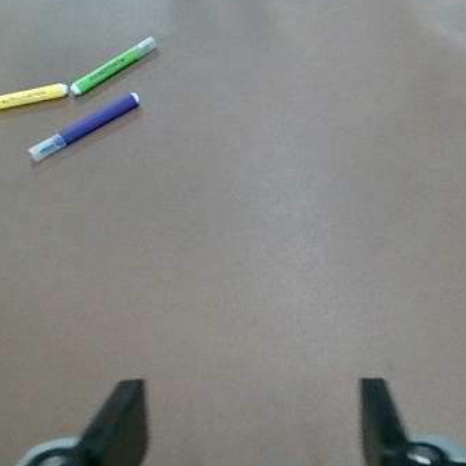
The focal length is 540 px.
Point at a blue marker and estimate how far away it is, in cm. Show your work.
Pixel: (125, 104)
Edges: (32, 155), (137, 98)
Size in the image = √((137 - 32)² + (155 - 98)²) = 119 px
True size ≈ 12.7 cm
Depth = focal length · true size / size in the image = 540 · 12.7 / 119 = 57.6 cm
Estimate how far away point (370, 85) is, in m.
0.583
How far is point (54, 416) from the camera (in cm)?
35.0
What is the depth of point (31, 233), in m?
0.479
